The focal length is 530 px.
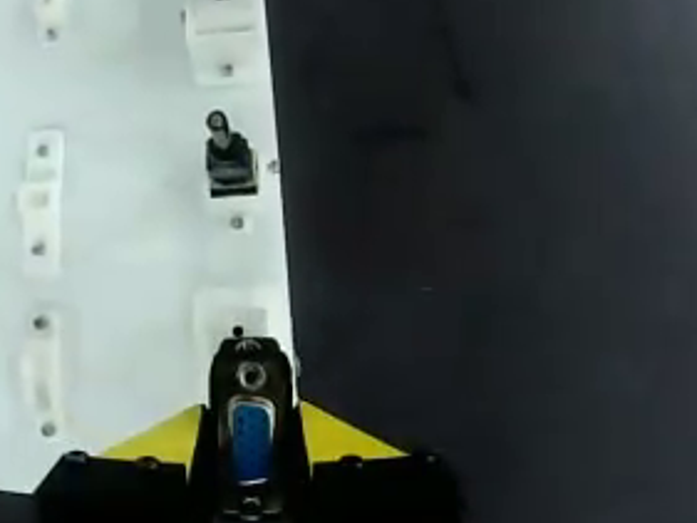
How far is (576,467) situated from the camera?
0.21 meters

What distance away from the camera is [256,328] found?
7.43 inches

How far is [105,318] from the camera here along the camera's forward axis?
180 mm

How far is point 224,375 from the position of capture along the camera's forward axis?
0.348 ft

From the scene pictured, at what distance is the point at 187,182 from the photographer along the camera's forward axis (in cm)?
19.0

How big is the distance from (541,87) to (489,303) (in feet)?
0.34

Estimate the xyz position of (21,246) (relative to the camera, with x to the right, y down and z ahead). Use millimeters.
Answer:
(-127, -4, 177)

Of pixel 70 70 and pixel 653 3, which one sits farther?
pixel 653 3

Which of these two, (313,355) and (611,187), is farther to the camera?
(611,187)

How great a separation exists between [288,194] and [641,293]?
0.17 meters

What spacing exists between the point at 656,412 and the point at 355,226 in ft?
0.58

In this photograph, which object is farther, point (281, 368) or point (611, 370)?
point (611, 370)

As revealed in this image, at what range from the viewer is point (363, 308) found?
203 mm

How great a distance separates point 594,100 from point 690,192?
76 mm

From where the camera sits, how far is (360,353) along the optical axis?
0.20m

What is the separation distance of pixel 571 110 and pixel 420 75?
78 millimetres

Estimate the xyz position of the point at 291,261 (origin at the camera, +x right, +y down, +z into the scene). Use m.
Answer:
(-0.022, 0.000, 0.200)

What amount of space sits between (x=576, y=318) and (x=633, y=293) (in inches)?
1.44

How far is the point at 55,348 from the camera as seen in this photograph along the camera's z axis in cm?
17.5

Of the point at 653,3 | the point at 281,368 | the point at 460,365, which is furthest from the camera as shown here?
the point at 653,3

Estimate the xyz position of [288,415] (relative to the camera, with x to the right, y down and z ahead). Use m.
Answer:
(-0.012, 0.032, 0.105)

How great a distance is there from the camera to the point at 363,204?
0.21 meters

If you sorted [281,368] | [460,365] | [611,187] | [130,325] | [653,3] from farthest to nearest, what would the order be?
[653,3] > [611,187] > [460,365] > [130,325] > [281,368]
